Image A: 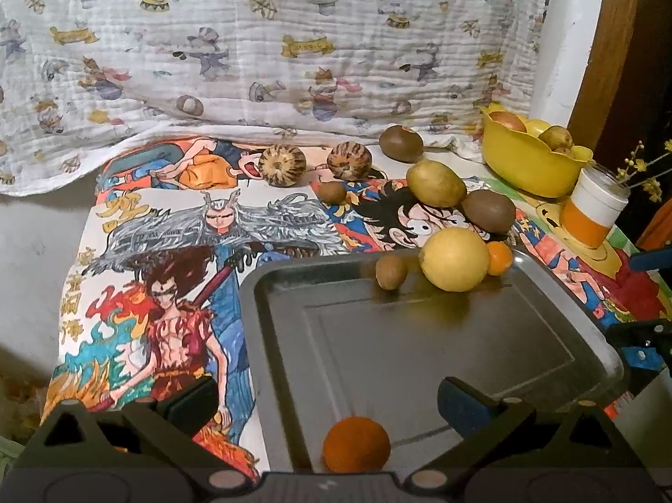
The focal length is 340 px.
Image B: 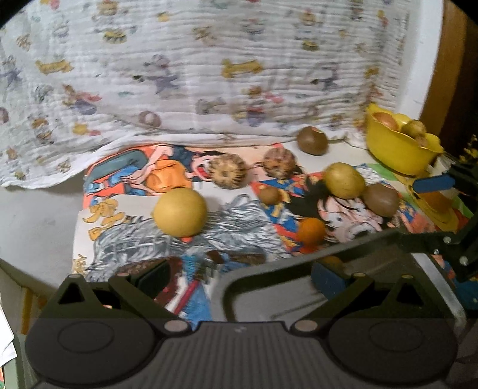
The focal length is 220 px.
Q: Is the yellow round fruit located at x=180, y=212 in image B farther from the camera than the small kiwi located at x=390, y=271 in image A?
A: No.
